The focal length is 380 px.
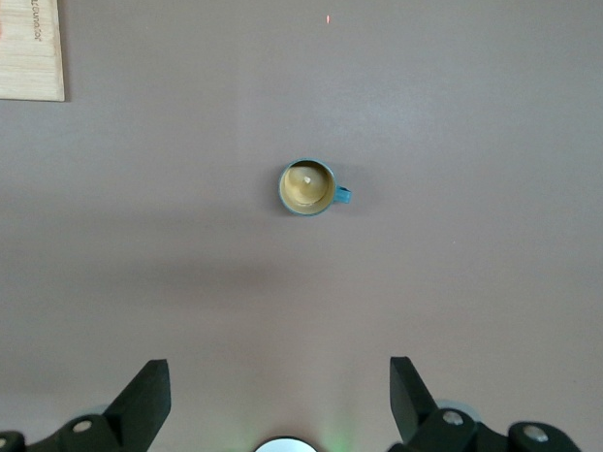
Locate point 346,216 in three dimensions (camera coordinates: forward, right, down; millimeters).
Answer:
(636, 76, -16)

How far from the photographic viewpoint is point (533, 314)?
2.169ft

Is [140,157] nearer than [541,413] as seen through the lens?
Yes

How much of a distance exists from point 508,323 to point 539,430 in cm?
66.2

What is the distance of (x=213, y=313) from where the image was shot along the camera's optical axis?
26.44 inches

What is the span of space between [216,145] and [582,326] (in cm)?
71.8

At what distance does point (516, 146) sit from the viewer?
23.98 inches

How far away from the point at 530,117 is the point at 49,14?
2.537ft

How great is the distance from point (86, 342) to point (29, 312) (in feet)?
0.37

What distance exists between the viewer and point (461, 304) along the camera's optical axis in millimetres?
660

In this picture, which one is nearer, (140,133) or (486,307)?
(140,133)

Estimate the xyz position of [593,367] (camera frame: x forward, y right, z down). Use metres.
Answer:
(0.677, 0.538, 0.260)

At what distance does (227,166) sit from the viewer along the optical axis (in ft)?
2.05

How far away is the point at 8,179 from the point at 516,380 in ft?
3.17

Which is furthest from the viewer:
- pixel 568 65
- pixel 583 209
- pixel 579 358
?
pixel 579 358

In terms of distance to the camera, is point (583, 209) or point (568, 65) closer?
point (568, 65)

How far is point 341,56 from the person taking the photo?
58.9 cm

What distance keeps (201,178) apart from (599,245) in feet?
2.27

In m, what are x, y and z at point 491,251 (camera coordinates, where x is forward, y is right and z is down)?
(0.642, 0.327, 0.044)

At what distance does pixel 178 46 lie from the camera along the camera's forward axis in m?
0.59

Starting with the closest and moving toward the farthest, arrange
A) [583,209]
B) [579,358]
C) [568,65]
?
[568,65], [583,209], [579,358]

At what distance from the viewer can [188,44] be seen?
0.59 metres

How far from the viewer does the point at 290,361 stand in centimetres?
68.6
